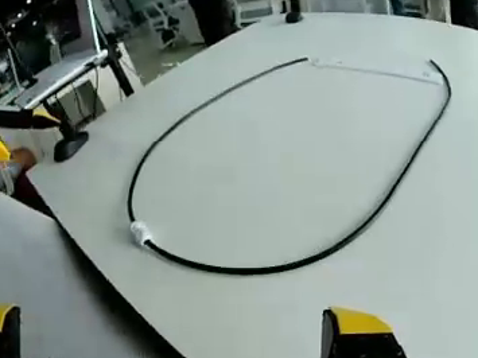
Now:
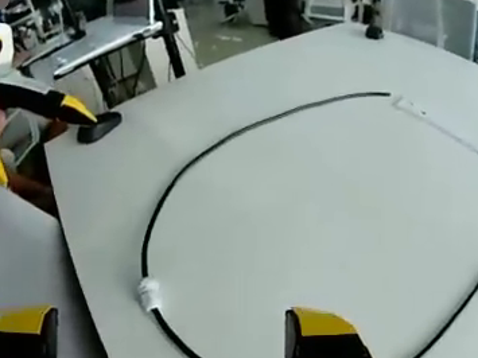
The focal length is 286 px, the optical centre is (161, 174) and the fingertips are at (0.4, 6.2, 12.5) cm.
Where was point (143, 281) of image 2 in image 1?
[133, 224]
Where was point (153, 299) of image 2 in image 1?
[144, 234]
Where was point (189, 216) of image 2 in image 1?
[159, 179]
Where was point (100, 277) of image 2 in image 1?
[98, 240]
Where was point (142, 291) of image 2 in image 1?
[134, 230]
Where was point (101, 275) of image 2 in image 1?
[98, 238]
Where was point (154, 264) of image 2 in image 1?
[139, 216]
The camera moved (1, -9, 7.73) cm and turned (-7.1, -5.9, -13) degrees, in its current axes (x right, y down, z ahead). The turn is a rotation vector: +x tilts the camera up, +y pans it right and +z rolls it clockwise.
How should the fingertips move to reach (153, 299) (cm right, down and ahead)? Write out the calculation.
Match in image 1: (144, 234)
Lens distortion: too large to triangulate
Estimated depth: about 25.2 cm
Right of the camera: about -0.7 cm
Down from the camera: about 11.9 cm
Offset = (right, down, depth) - fingertips = (-0.7, 11.9, 25.2) - (0.4, 6.2, 12.5) = (-1.1, 5.7, 12.7) cm
Would the fingertips close on that exact spot? no
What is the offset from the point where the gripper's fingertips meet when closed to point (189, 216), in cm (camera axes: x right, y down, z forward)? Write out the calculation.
Match in image 1: (159, 179)
Lens distortion: small
With the camera's turn undone = (159, 179) rotated by (7.1, 5.9, 13) degrees = (191, 146)
Shift in y = 146 - 216 = -70 px
Pixels from centre = 146 - 174 = -28 px
Depth = (focal length * move down - pixels from centre * move ahead) / shift = (286 * (-9) - (-28) * 7.73) / (-70) = (-2574 - (-216.44)) / (-70) = -2357.56 / (-70) = 33.7 cm
Right of the camera = (x - centre x) * depth / focal length = (189 - 161) * 33.7 / 286 = 3.3 cm
Down from the camera = (y - centre y) * depth / focal length = (216 - 174) * 33.7 / 286 = 4.9 cm
Offset = (right, down, depth) - fingertips = (3.3, 4.9, 33.7) - (0.4, 6.2, 12.5) = (2.9, -1.3, 21.2) cm
Would the fingertips close on that exact spot? no
